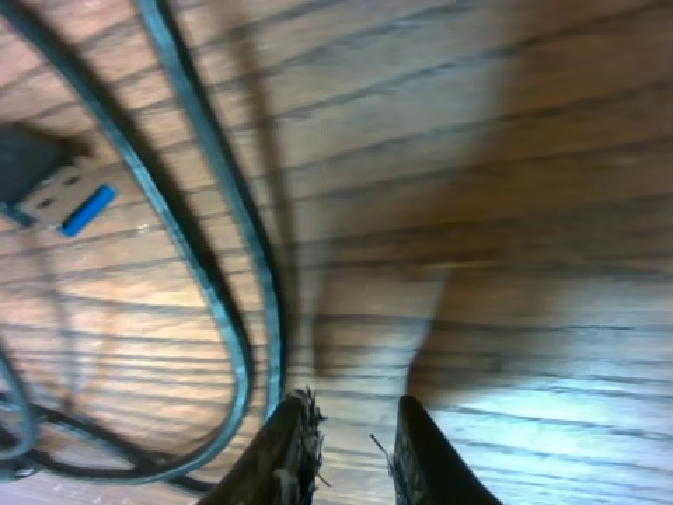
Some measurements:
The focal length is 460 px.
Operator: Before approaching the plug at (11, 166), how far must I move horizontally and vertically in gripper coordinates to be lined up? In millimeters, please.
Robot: You'd move 67 mm left and 50 mm up.
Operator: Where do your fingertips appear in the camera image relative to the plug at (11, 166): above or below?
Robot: The fingertips appear below the plug at (11, 166) in the camera image.
